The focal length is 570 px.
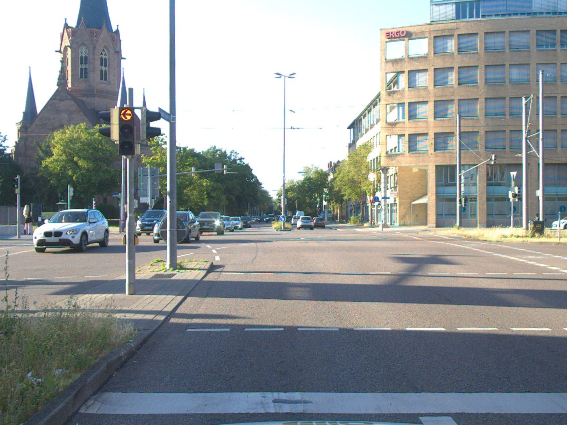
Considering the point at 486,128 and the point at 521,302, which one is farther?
the point at 486,128

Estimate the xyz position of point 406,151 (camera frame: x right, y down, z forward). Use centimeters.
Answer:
(1422, -671, 6593)

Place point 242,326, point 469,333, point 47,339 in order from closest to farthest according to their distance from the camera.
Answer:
point 47,339 < point 469,333 < point 242,326

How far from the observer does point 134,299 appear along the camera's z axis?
976 cm

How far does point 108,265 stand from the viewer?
53.5ft

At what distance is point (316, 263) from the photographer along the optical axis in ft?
51.9

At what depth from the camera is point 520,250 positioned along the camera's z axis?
66.0 feet

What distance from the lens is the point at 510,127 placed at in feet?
207

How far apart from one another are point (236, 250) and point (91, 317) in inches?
584

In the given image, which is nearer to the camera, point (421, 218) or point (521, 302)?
point (521, 302)

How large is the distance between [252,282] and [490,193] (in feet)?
188

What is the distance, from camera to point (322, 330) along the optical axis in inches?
283

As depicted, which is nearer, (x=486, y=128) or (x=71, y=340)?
(x=71, y=340)

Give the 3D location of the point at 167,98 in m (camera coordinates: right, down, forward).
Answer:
(-2.84, -2.66, 14.07)

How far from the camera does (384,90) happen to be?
2639 inches

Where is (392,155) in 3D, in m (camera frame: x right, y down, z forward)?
(12.75, -6.34, 66.58)

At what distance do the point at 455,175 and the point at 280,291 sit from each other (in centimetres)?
5805

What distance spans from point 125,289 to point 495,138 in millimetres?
59621

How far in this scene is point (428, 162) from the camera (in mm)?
65040

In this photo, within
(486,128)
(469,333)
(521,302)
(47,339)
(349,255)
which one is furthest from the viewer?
(486,128)

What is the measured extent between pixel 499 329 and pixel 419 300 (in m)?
2.23

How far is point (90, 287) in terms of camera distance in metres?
11.6

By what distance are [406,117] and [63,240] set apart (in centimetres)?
5116
